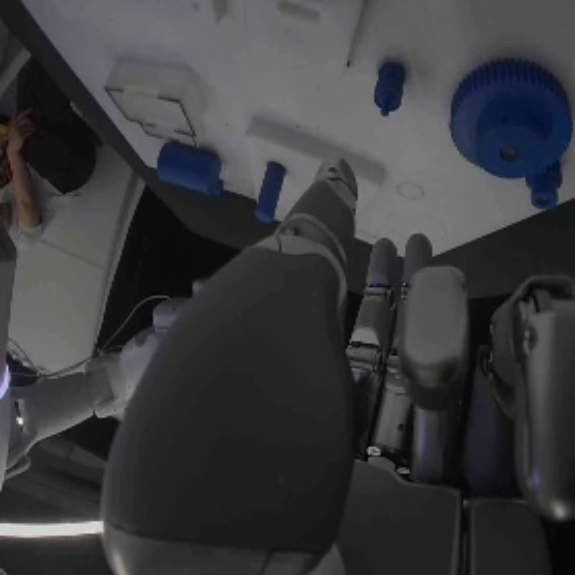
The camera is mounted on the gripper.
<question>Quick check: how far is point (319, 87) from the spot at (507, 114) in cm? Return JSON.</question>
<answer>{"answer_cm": 10.3}</answer>
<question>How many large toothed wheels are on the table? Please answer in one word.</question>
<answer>One</answer>
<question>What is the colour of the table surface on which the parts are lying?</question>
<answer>The table surface is white or light grey.</answer>
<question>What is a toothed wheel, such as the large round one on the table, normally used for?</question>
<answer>It is normally used for transmitting rotational motion between parts of a machine.</answer>
